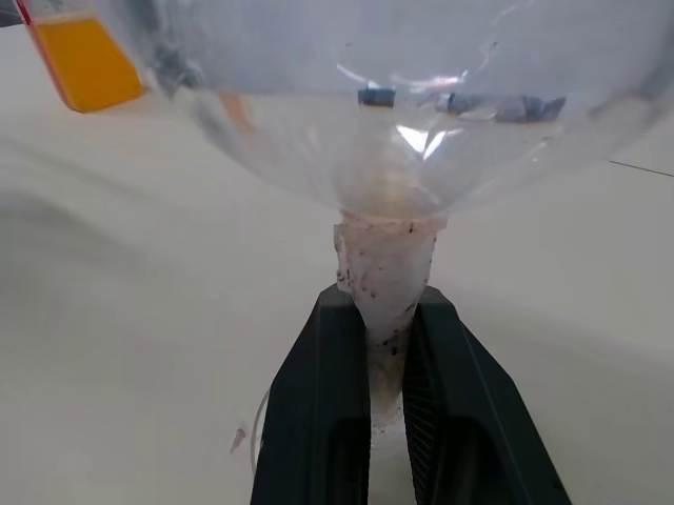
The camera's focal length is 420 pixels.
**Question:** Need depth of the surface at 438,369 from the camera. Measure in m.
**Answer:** Around 0.064 m

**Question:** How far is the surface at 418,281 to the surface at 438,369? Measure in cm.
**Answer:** Around 1.6 cm

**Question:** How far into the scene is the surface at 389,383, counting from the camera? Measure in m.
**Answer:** Around 0.080 m

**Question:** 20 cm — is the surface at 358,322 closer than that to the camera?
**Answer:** Yes

